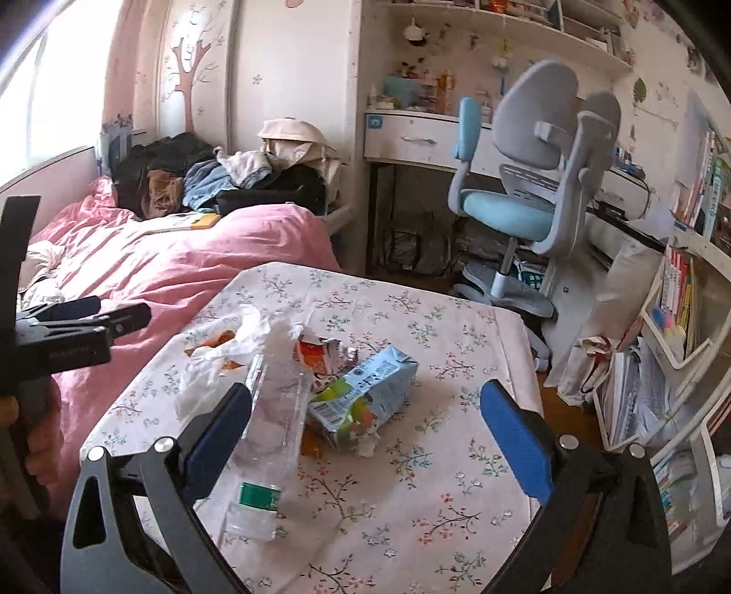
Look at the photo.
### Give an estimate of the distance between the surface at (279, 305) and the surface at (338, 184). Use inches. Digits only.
27.8

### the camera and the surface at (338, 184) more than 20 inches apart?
Yes

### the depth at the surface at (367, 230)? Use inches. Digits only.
49.5

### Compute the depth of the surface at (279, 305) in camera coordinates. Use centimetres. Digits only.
43.0

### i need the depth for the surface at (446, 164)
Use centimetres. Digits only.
90.3

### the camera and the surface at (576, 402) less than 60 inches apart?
Yes

